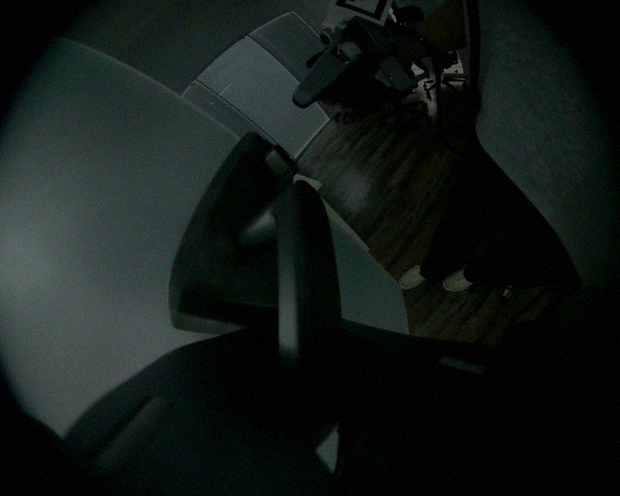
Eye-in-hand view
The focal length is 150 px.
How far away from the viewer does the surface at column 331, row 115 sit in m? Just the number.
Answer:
2.48
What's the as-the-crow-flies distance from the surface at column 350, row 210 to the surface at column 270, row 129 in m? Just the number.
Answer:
2.22
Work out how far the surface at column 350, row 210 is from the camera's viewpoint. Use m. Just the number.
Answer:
1.27
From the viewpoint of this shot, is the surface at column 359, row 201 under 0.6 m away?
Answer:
Nope
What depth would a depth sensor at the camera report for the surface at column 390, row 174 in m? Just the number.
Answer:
1.14
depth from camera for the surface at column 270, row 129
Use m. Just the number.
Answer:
2.14
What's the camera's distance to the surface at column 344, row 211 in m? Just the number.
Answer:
1.31
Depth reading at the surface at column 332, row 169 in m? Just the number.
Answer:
1.71
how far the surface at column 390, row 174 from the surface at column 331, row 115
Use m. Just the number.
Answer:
2.52
